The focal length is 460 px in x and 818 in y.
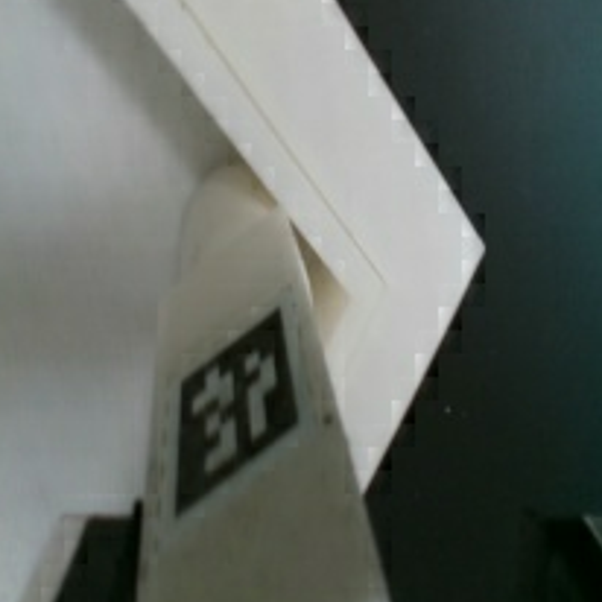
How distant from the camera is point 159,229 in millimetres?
132

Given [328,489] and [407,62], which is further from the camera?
[407,62]

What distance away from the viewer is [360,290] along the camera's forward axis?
0.118 m

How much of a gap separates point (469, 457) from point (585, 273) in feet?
0.187

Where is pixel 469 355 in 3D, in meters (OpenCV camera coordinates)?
(0.061, 0.011, 0.169)

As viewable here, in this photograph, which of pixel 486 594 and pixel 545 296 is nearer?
pixel 545 296

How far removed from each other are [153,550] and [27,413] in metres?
0.091

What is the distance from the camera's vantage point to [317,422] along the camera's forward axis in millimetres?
67

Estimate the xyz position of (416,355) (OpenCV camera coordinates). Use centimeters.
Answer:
(3.2, 0.8, 12.7)

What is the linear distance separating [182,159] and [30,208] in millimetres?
40

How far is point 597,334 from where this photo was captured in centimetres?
17.9

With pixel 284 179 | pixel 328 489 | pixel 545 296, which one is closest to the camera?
pixel 328 489

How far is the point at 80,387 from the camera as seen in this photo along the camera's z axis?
13.9cm

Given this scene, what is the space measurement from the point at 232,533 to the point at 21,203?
9.4cm

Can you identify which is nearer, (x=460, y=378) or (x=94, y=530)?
(x=94, y=530)

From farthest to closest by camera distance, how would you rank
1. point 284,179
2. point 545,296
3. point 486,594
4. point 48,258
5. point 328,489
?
point 486,594 > point 545,296 > point 48,258 > point 284,179 > point 328,489

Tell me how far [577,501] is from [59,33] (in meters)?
0.216

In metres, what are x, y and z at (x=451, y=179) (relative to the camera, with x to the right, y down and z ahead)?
(0.049, -0.022, 0.149)

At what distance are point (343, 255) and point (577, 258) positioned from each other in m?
0.104

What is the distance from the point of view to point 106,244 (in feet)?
0.426

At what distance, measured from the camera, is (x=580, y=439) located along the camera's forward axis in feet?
0.628

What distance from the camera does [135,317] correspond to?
0.137 meters

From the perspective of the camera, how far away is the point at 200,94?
0.099m
